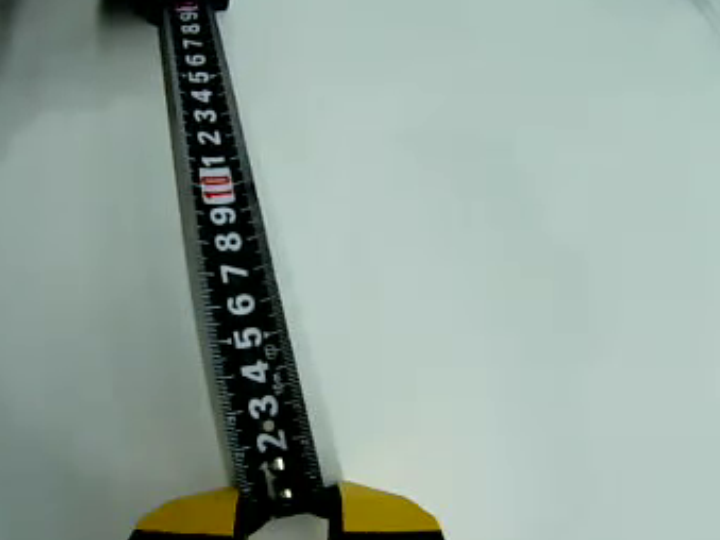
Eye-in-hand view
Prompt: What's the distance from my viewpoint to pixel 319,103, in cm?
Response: Roughly 16.4 centimetres.

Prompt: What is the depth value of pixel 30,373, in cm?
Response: Looks like 11.8 centimetres.

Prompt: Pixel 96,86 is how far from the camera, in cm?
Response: The camera is 15.3 centimetres from pixel 96,86.

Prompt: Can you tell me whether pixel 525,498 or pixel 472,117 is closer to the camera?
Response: Pixel 525,498 is in front.

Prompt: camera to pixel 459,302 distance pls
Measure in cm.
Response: The depth is 15.0 centimetres.

